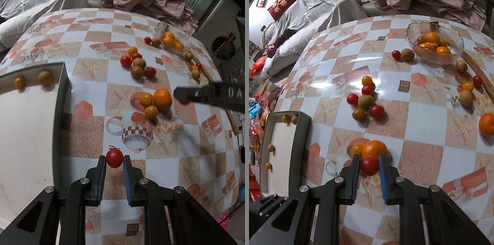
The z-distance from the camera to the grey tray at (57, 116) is 13.8 cm.
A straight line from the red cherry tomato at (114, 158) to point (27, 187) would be 14.6 cm long.
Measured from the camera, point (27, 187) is 10.7 cm away.
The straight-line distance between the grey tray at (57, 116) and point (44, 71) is 9.3 cm.
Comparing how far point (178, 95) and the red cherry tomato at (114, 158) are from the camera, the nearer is the red cherry tomato at (114, 158).
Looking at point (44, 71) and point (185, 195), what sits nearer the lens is point (185, 195).
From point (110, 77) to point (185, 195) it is 20.4 cm.
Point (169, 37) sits 25.1 cm from the camera.
